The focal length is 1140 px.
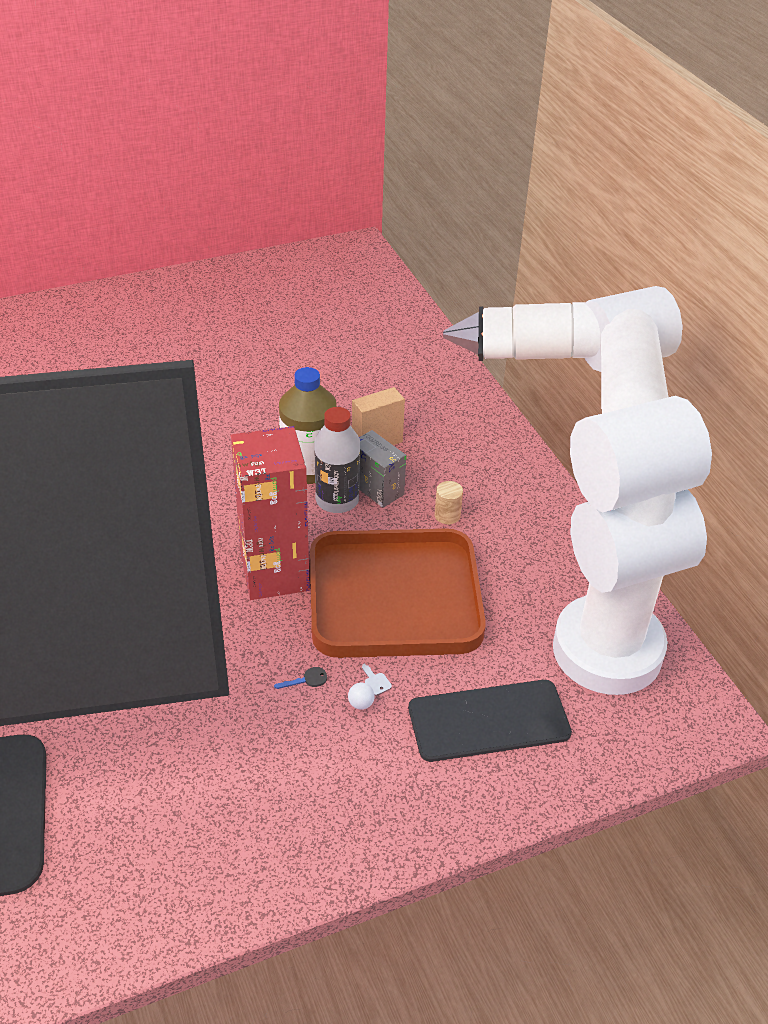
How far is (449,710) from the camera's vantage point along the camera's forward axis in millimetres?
1179

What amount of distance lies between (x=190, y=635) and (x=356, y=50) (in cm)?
106.1

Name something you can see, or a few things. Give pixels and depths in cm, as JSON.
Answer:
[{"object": "key", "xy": [308, 678], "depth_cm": 121.0}, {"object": "bottle", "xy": [337, 463], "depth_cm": 133.9}]

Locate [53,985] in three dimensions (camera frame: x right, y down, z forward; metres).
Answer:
(-0.281, 0.402, 0.973)

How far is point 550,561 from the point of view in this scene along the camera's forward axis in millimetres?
1347

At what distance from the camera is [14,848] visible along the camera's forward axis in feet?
3.452

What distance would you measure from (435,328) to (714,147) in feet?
1.482

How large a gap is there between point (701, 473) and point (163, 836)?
607 millimetres

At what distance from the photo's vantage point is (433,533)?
4.430ft

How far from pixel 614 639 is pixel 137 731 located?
497 mm

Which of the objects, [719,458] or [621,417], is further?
[719,458]

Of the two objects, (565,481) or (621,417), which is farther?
(565,481)

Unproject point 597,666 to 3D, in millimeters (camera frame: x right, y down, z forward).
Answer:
(222, 161, 1192)

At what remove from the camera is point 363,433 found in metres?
1.447

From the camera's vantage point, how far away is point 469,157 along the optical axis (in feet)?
11.599

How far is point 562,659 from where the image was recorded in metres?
1.219

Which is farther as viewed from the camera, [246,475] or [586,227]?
[586,227]

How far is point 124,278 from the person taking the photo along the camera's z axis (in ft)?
5.749
